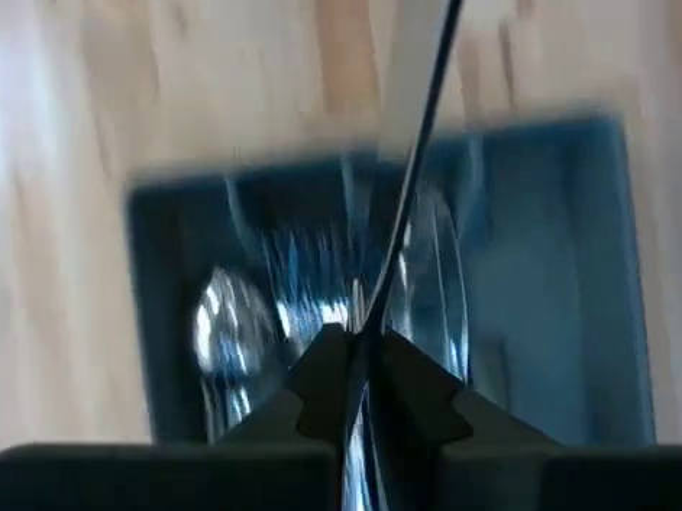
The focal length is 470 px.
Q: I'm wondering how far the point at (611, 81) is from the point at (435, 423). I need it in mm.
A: 254 millimeters.
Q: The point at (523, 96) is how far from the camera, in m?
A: 0.256 meters.
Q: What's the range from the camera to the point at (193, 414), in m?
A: 0.262 meters.
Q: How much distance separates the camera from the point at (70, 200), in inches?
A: 11.6 inches.
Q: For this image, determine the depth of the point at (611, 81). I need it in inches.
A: 9.9 inches.
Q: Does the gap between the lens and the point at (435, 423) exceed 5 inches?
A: Nope.
